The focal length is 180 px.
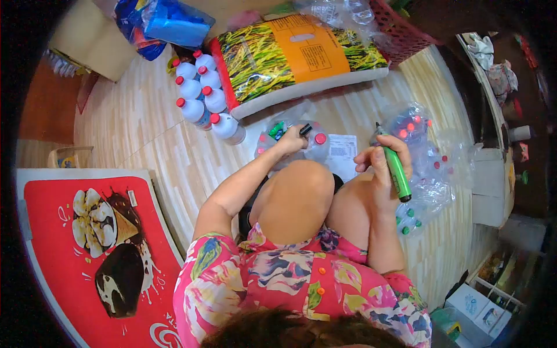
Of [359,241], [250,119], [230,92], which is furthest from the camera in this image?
[250,119]

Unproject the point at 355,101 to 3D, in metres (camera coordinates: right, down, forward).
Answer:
(0.309, -0.325, 0.728)

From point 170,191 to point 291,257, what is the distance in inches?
28.04

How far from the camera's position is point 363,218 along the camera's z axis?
30.5 centimetres

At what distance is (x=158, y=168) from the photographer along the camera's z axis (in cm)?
70.5

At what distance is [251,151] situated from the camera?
2.334 ft

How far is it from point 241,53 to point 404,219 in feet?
2.60

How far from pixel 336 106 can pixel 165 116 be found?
2.739 ft

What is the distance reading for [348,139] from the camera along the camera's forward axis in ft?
2.37

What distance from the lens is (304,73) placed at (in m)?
0.48

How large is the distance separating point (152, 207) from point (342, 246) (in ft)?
2.38

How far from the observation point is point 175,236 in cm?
70.1

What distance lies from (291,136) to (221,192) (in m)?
0.23

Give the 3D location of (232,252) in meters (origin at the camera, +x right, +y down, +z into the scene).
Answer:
(-0.087, 0.126, 0.251)

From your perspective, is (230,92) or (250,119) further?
(250,119)

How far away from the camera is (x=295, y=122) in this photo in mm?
642

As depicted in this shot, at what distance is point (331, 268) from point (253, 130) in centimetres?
59.0

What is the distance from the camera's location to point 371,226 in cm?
29.5

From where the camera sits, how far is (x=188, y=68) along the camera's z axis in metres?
0.51

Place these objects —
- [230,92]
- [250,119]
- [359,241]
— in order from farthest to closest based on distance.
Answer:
[250,119], [230,92], [359,241]

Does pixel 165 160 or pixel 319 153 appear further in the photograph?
pixel 165 160

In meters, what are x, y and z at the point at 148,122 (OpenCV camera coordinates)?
(-0.754, -0.271, 0.707)
